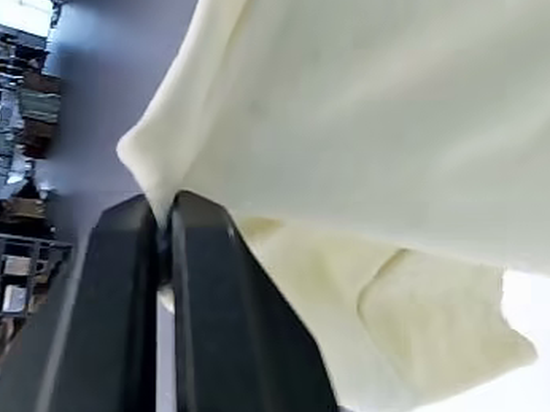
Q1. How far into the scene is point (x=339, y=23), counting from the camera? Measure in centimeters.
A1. around 10.9 centimeters

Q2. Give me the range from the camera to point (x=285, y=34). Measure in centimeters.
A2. around 10.4 centimeters

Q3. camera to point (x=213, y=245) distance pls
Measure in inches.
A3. around 2.8 inches

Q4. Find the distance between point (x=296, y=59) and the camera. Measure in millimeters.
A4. around 106 millimeters

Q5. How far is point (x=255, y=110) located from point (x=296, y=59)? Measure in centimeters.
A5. around 1.5 centimeters

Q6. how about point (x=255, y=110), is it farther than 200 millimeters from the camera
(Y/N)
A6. N

